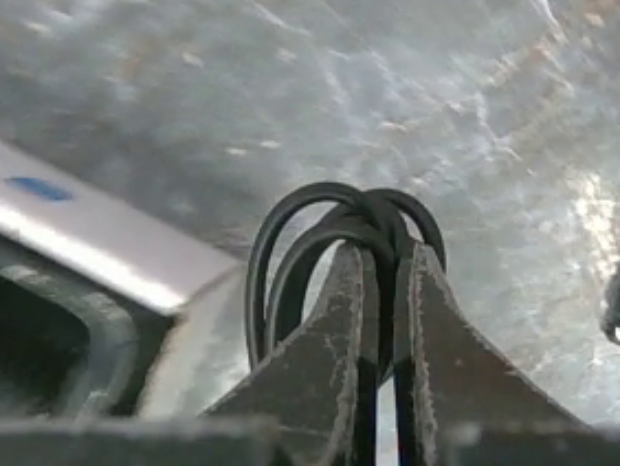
Operator: How do the spot at pixel (102, 190) and the spot at pixel (91, 256) compare, which is closer to the camera? Return JSON.
Robot: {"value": "spot at pixel (91, 256)"}
Operator: Find the depth of the spot at pixel (447, 346). Answer in mm. Return JSON.
Robot: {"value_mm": 99}
Operator: How far off is the spot at pixel (394, 115) from whoever took this picture (mm)? Return JSON.
Robot: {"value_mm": 268}
Operator: What's the straight distance from the spot at pixel (344, 16) over to the spot at pixel (394, 115) (mm)? Return JSON.
Robot: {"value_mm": 35}
Operator: What's the range from the camera to the spot at pixel (168, 80) (mm)? Return JSON.
Robot: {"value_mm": 280}
